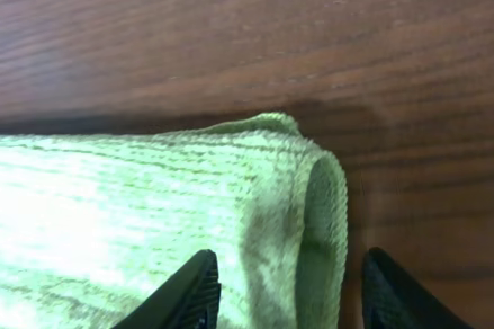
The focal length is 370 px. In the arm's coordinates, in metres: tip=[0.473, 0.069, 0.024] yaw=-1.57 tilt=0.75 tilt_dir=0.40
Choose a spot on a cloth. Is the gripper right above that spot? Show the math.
Cloth: pixel (71, 218)
Going straight down, the gripper lands at: (294, 276)
Gap right in the picture ≈ -0.086 m
Gap up in the picture ≈ 0.016 m
Picture right, in the arm's axes = (cos(yaw), sin(yaw)) = (cos(-1.57), sin(-1.57)) = (0.001, -1.000)
Picture up, in the arm's axes = (-sin(yaw), cos(yaw)) = (1.000, 0.001)
Move = gap right · picture right + gap up · picture up = -0.086 · (0.001, -1.000) + 0.016 · (1.000, 0.001) = (0.016, 0.086) m
Target = tip + move = (0.473, 0.069) + (0.016, 0.086) = (0.489, 0.155) m
Length of the move = √(0.016² + 0.086²) = 0.087 m
Lined up (within 0.02 m)? 0.087 ≥ 0.02, so no
